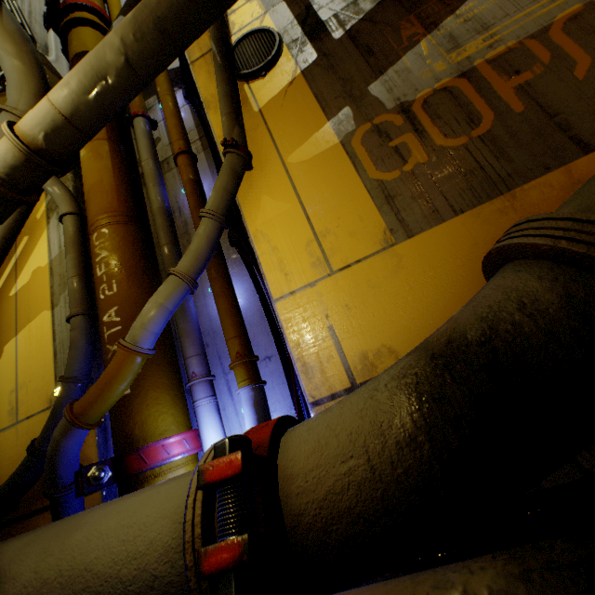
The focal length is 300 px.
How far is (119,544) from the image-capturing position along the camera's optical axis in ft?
5.15

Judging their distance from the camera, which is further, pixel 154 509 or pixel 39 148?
pixel 39 148

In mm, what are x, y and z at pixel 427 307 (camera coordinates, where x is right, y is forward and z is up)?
(1118, 2564, -84)

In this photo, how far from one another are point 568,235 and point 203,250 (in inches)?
108

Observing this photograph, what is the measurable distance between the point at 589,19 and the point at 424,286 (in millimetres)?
2959

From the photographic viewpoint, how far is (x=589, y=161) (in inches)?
96.8

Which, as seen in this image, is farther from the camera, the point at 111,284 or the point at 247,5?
the point at 247,5

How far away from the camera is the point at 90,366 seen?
3426 millimetres

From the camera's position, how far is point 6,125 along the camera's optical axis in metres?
3.03

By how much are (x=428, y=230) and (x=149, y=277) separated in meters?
3.19

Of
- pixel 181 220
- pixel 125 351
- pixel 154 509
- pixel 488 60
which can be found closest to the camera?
pixel 154 509

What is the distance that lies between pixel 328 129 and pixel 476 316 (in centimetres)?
283

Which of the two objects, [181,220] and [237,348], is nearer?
[237,348]

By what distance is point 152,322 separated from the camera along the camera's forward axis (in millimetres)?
2717

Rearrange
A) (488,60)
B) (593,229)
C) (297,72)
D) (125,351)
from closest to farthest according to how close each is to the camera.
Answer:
(593,229)
(125,351)
(488,60)
(297,72)

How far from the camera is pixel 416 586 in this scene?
0.87m

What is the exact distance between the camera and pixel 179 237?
4246 mm

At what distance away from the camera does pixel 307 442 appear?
1477 mm

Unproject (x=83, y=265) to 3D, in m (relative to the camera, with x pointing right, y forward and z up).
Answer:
(-2.74, 3.80, 0.41)

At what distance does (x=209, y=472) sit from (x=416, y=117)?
11.6ft

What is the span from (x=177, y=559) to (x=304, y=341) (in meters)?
1.75

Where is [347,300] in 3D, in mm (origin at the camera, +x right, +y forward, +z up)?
(468, 2797, -31)

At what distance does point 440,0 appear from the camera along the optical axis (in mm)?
3334
